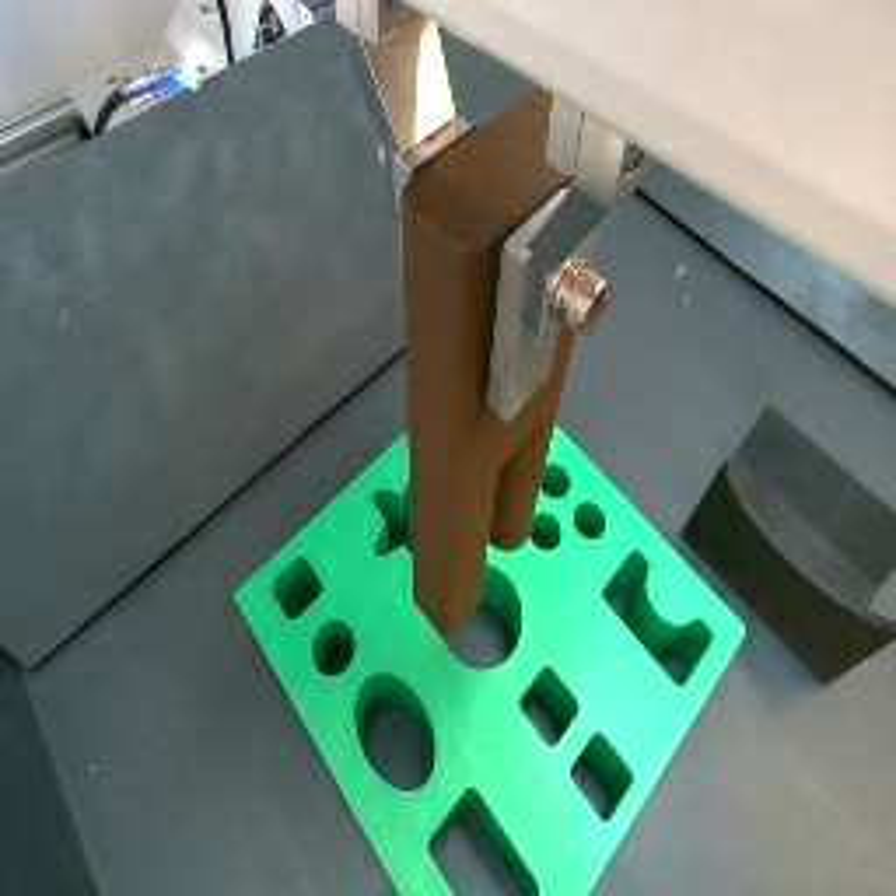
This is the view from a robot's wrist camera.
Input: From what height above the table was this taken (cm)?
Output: roughly 37 centimetres
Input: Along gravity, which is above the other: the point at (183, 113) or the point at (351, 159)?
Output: the point at (183, 113)
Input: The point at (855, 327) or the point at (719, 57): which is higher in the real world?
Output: the point at (719, 57)
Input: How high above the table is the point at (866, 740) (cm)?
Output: roughly 0 centimetres
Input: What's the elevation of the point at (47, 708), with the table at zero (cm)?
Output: roughly 0 centimetres
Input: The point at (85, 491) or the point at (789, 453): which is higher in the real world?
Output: the point at (85, 491)
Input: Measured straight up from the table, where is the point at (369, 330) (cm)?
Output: roughly 3 centimetres
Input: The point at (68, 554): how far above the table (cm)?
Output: roughly 3 centimetres
